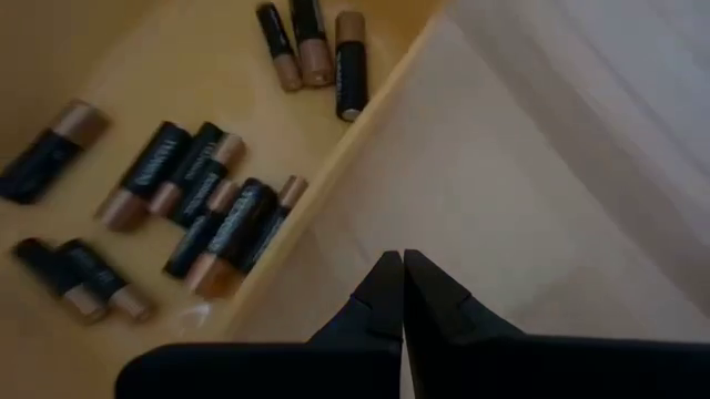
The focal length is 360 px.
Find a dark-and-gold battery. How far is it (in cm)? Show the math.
Pixel: (351, 54)
Edges: (336, 66), (366, 66)
Apparent size = 366 - 336 = 30 px
Actual size: about 1.3 cm
Depth = focal length * actual size / apparent size = 360 * 1.3 / 30 = 15.6 cm
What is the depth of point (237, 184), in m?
0.151
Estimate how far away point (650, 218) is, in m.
0.156
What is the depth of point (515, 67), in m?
0.175
